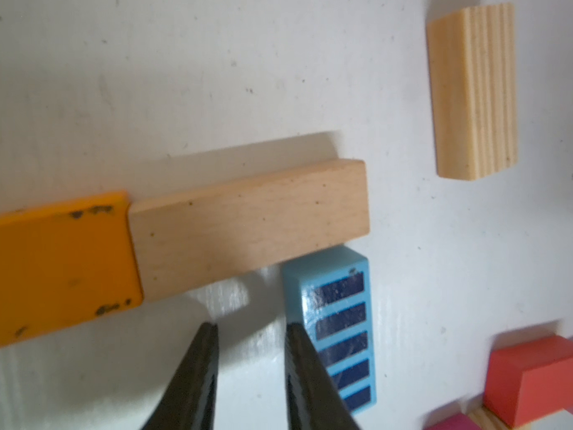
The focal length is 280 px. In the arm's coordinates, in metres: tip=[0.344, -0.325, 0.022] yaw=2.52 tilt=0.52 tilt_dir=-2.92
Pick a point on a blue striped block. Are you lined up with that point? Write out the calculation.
Blue striped block: pixel (334, 328)
Where the gripper would land: (249, 329)
Gap right in the image: about 0.025 m
Gap up in the image: about 0.004 m
Image right, in the arm's axes = (cos(yaw), sin(yaw)) = (cos(2.52), sin(2.52)) = (-0.813, 0.582)
Image up, in the arm's axes = (-sin(yaw), cos(yaw)) = (-0.582, -0.813)
Move = gap right * image right + gap up * image up = 0.025 * (-0.813, 0.582) + 0.004 * (-0.582, -0.813) = (-0.023, 0.011) m
Goal = tip + move = (0.344, -0.325) + (-0.023, 0.011) = (0.321, -0.314) m
Distance to move = sqrt((-0.023)^2 + 0.011^2) = 0.025 m
Lined up (within 0.02 m)? 0.025 >= 0.02, so no
